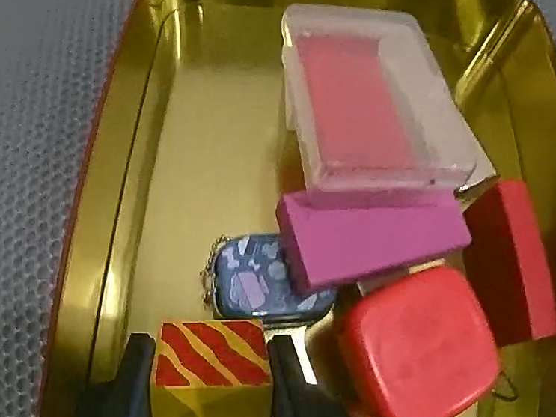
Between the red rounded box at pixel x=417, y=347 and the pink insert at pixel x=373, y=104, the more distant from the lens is the pink insert.
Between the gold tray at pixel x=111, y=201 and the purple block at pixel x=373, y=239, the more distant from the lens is the gold tray.
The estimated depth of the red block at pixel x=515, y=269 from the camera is fourteen centimetres.
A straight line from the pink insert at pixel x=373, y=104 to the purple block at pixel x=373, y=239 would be five centimetres long.
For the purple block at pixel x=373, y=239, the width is three centimetres.
